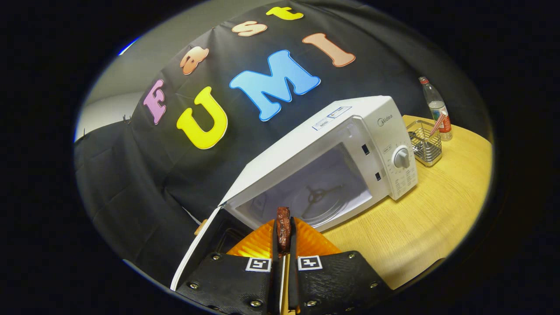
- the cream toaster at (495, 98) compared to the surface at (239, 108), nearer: Not in this picture
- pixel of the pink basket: Not in frame
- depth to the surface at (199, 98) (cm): 57.5
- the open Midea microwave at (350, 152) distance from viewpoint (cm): 19.7
